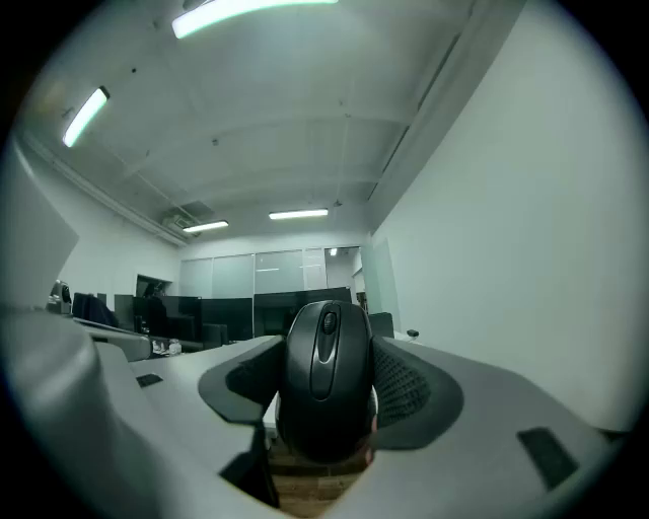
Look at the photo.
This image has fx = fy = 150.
Query: Is the spot at x=391, y=163 at less than 1.9 meters from the camera?
[1] Yes
[2] No
Result: 2
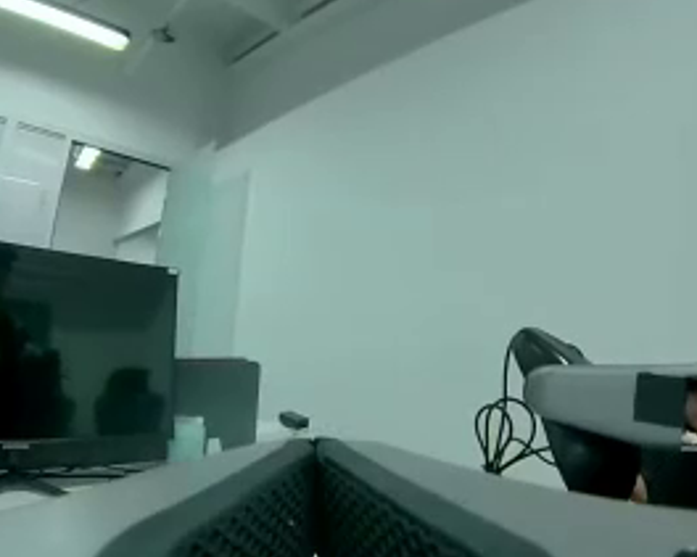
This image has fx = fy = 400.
Query: Is the spot at x=455, y=352 at less than 0.7 meters from the camera?
[1] No
[2] Yes
Result: 1
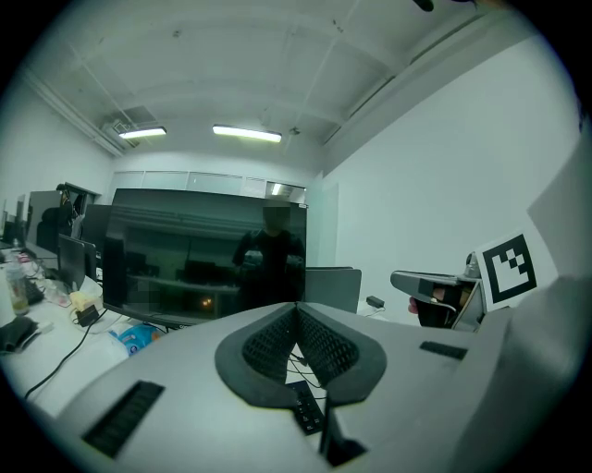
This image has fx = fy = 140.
Query: Is the spot at x=396, y=212 at less than 0.62 meters from the camera?
[1] Yes
[2] No
Result: 2
